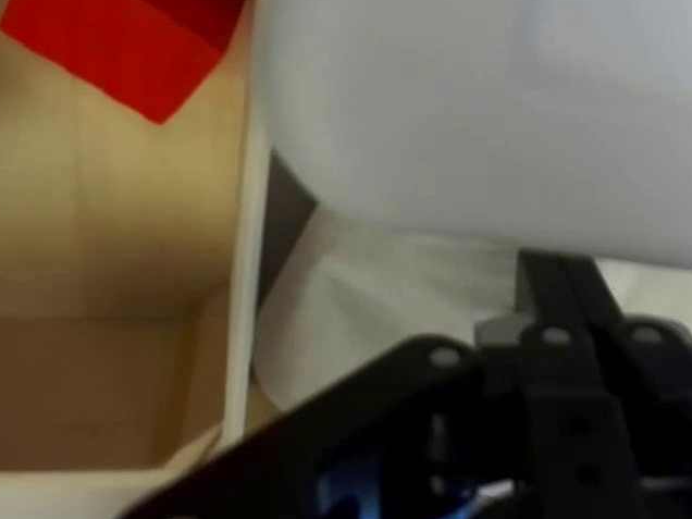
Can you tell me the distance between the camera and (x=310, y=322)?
208 millimetres

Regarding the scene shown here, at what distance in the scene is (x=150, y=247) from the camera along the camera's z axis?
0.21 metres

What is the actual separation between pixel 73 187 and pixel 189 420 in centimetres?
6.4

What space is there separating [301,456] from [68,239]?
0.13 meters

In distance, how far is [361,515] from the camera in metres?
0.11

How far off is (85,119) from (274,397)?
0.09 metres

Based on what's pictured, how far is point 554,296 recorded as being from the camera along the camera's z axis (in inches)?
5.62

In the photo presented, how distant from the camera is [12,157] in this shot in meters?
0.20

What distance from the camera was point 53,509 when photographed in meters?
0.26

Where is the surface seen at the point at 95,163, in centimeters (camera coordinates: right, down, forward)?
(-6.1, -2.4, 20.0)

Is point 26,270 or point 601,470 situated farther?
point 26,270

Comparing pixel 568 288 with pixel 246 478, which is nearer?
pixel 246 478

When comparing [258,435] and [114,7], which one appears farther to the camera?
[114,7]

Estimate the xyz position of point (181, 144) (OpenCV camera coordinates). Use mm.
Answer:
(-40, -29, 199)

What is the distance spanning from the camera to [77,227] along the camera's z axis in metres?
0.21

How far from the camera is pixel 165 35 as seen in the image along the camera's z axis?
15.7 cm

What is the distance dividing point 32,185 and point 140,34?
6.3cm
